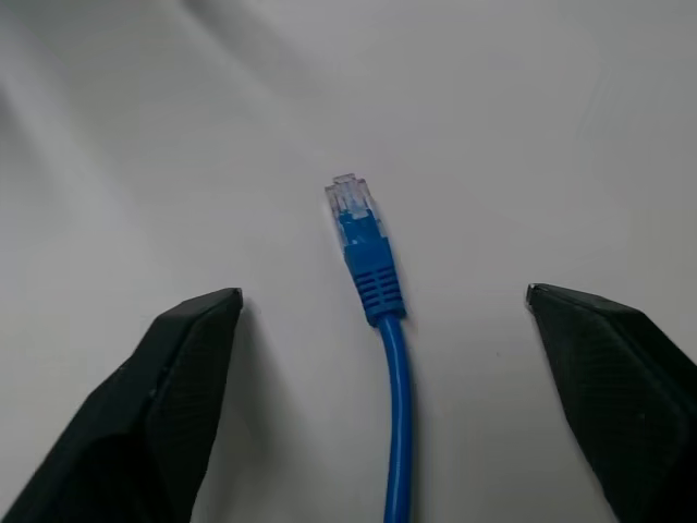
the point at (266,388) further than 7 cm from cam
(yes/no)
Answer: yes
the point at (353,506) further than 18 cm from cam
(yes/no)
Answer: no
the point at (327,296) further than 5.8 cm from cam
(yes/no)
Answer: yes
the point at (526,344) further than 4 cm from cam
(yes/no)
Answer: yes
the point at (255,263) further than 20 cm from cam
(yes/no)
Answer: no
